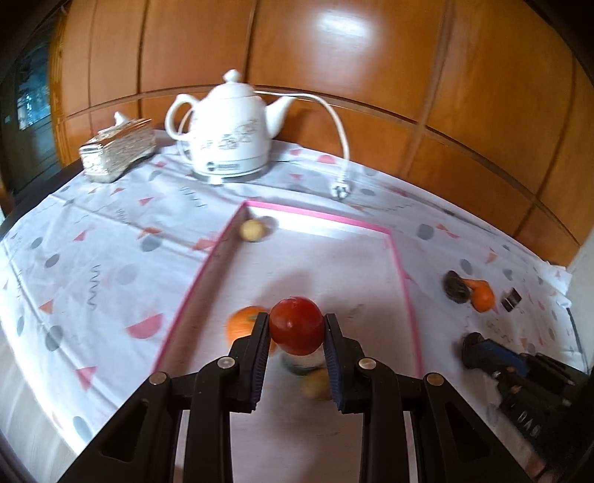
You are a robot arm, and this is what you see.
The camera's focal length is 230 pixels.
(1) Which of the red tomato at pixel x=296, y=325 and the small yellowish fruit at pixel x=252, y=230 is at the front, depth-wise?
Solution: red tomato
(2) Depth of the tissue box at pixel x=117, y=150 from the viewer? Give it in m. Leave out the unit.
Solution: 0.326
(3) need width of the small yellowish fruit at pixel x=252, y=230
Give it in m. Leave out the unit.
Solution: 0.029
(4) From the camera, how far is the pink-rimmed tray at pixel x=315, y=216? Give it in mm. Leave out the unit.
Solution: 274
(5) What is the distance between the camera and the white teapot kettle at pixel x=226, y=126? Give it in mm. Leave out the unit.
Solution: 296
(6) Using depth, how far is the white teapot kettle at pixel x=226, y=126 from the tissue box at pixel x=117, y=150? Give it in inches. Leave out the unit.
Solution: 10.5
